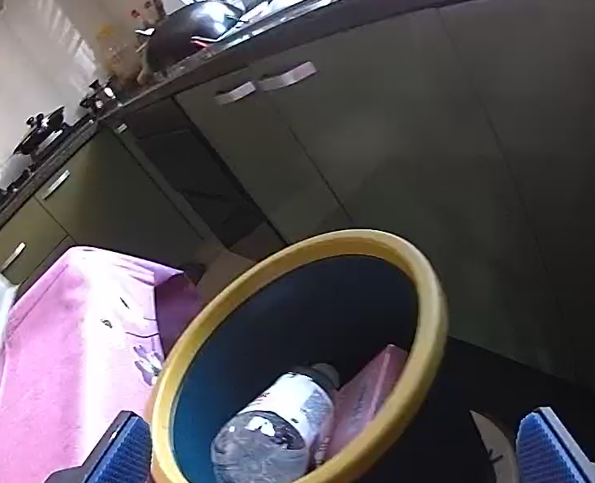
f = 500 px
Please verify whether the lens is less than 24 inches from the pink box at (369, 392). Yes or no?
yes
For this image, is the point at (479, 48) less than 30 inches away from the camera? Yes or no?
yes
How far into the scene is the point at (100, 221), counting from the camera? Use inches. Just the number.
74.1
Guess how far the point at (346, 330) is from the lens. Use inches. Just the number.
16.3
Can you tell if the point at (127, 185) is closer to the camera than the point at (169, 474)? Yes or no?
no
